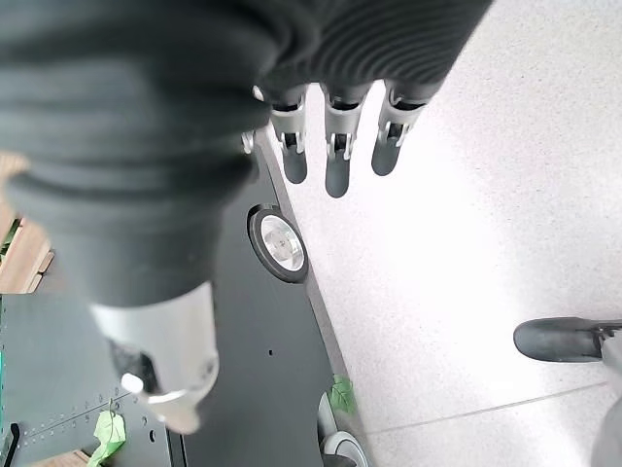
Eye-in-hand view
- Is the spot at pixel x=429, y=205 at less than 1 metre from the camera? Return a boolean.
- true
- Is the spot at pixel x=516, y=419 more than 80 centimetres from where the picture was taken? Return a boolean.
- false
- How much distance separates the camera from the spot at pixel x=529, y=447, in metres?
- roughly 0.508 metres
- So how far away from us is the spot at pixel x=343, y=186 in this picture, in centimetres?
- roughly 19.0 centimetres
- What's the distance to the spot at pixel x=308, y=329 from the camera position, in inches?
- roughly 24.4 inches
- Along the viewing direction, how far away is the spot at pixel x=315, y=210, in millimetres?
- roughly 775 millimetres
